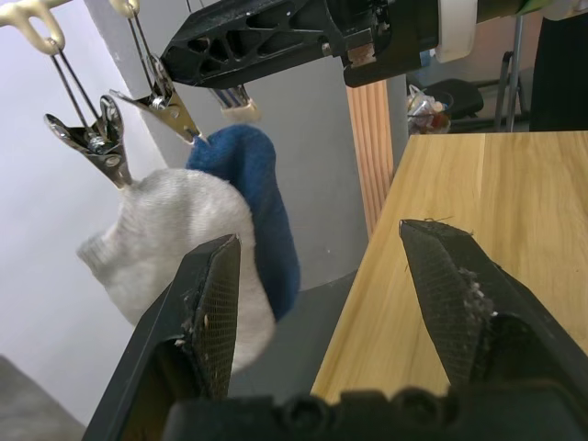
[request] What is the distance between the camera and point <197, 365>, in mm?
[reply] 65
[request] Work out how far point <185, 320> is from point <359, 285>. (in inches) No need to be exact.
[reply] 11
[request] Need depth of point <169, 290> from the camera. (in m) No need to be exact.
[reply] 0.07
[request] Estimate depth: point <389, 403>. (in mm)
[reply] 53
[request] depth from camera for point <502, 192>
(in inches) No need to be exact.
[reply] 15
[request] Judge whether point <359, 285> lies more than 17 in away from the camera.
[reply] no
